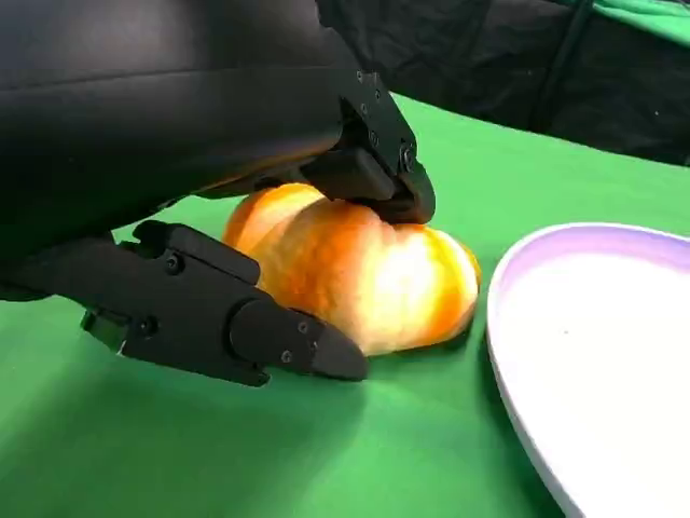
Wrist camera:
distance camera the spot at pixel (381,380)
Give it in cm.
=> The camera is 15.3 centimeters from the spot at pixel (381,380).
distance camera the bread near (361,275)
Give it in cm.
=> The camera is 13.2 centimeters from the bread near (361,275).
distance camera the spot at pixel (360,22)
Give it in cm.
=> The camera is 74.1 centimeters from the spot at pixel (360,22).
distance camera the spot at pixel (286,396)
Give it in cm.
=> The camera is 14.3 centimeters from the spot at pixel (286,396).
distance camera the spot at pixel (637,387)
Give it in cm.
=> The camera is 16.3 centimeters from the spot at pixel (637,387).
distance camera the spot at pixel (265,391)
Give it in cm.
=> The camera is 14.4 centimeters from the spot at pixel (265,391).
